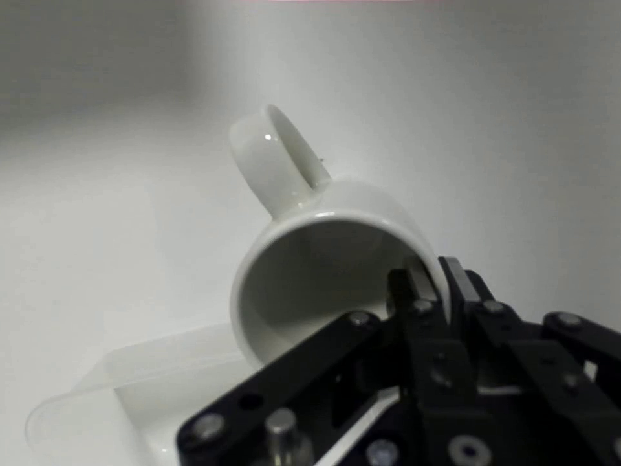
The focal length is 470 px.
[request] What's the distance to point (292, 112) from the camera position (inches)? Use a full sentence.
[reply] The range from the camera to point (292, 112) is 9.1 in.
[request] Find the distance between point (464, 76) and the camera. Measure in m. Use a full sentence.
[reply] In camera coordinates, point (464, 76) has a depth of 0.222 m.
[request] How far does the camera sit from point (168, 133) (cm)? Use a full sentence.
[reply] Point (168, 133) appears at a camera distance of 23.8 cm.
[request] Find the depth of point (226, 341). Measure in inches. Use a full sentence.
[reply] In camera coordinates, point (226, 341) has a depth of 11.0 in.
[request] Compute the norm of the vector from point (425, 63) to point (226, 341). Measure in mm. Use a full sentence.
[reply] Measured in 3D, the distance from point (425, 63) to point (226, 341) is 186 mm.
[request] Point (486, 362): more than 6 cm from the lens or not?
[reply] yep
